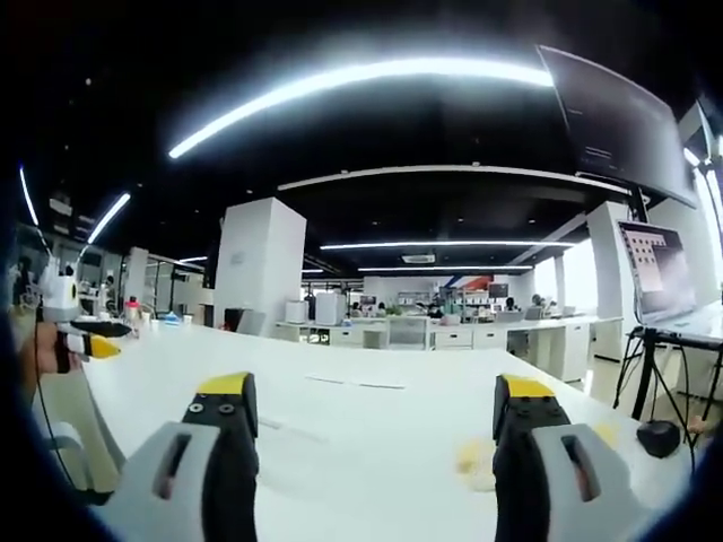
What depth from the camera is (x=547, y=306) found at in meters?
4.637

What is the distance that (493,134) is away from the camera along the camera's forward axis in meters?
2.162

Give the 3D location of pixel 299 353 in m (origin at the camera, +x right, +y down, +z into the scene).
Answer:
(-0.346, 0.365, 1.021)

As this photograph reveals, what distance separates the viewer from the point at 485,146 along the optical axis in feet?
7.778

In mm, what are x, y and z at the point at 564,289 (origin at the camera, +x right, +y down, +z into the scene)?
(4670, 360, 4512)

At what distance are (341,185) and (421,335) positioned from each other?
2.422 meters

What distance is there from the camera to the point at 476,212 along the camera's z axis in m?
3.913

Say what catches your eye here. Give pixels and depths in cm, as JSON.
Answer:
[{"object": "cloth", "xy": [475, 456], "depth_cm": 23.7}]

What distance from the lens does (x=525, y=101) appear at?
1555 millimetres

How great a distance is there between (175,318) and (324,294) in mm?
1815

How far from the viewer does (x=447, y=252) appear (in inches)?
218.04

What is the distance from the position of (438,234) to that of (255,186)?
12.041 feet

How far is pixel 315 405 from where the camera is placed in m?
0.443

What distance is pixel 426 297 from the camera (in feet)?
17.732

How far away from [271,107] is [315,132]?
24.31 inches

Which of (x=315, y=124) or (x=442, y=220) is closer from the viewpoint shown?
(x=315, y=124)

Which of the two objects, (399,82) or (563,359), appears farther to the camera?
(563,359)

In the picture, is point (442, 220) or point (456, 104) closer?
point (456, 104)
